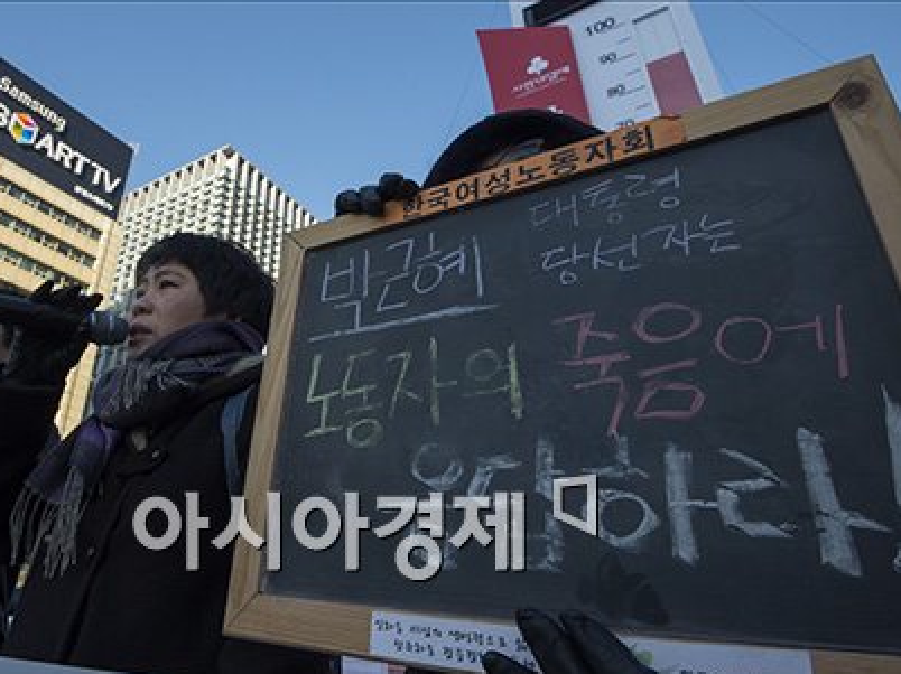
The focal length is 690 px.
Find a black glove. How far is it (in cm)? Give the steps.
Location: (45, 345)
Edges: (25, 384), (79, 287)
Span in the image = √((79 − 25)² + (384 − 287)²) = 111 px
Physical span ≈ 13.3 cm
Depth = focal length × physical span / span in the image = 690 × 13.3 / 111 = 82.7 cm
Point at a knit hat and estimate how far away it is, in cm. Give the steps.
Location: (503, 139)
Edges: (429, 171), (597, 128)
Span in the image = √((597 − 429)² + (171 − 128)²) = 173 px
Physical span ≈ 22.0 cm
Depth = focal length × physical span / span in the image = 690 × 22.0 / 173 = 87.7 cm
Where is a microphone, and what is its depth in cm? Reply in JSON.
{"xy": [25, 314], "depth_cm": 79.2}
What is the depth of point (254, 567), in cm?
59.9
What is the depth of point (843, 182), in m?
0.52
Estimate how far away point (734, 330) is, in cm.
51.1
